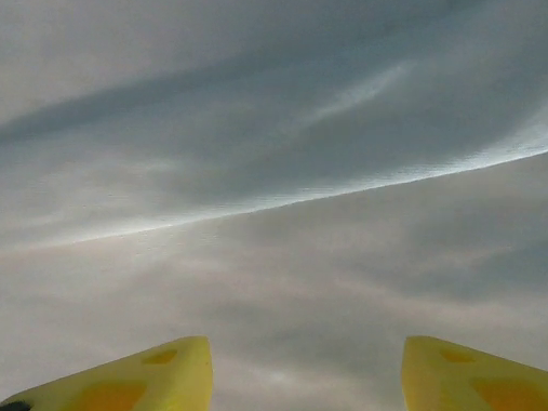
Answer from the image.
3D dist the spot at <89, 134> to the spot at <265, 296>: 70mm
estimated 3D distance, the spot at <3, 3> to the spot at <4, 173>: 47mm
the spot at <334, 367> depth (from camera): 130mm
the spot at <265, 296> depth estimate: 128mm
